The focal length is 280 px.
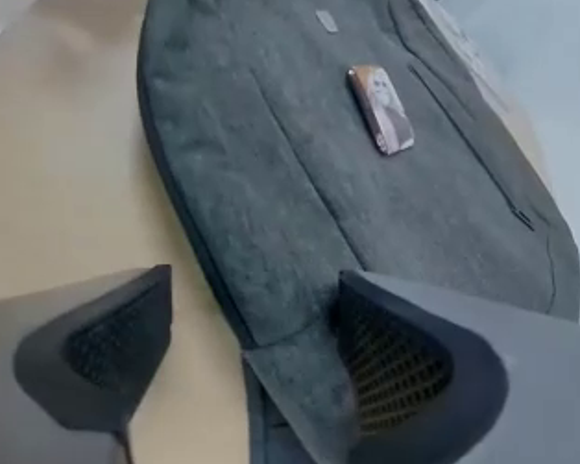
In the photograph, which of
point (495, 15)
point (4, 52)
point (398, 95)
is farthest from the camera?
point (495, 15)

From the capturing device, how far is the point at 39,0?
0.322 ft

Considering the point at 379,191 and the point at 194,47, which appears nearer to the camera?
the point at 194,47

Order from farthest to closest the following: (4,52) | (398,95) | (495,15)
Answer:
(495,15), (398,95), (4,52)

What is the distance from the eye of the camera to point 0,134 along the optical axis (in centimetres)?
9.0

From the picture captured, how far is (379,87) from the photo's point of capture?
184 mm

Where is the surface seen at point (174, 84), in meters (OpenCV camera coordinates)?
(-0.058, -0.071, 0.117)

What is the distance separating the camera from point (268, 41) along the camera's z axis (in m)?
0.15

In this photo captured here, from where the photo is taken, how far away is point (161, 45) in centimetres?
11.1

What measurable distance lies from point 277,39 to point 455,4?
1.19 metres

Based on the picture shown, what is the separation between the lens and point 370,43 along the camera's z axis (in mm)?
206

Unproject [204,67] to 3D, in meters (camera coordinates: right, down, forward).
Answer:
(-0.047, -0.088, 0.129)

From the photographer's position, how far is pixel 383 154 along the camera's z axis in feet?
0.60

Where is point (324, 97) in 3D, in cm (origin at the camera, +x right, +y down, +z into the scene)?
(2.5, -8.7, 16.8)

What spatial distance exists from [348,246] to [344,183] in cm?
4.9

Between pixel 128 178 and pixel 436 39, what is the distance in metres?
0.33

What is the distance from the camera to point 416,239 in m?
0.14

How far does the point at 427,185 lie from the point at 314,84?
0.342 ft

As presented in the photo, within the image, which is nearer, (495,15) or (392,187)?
(392,187)

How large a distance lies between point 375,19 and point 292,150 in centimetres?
19.3

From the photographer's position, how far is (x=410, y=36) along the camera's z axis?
0.753 feet

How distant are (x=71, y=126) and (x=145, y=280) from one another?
0.10 meters
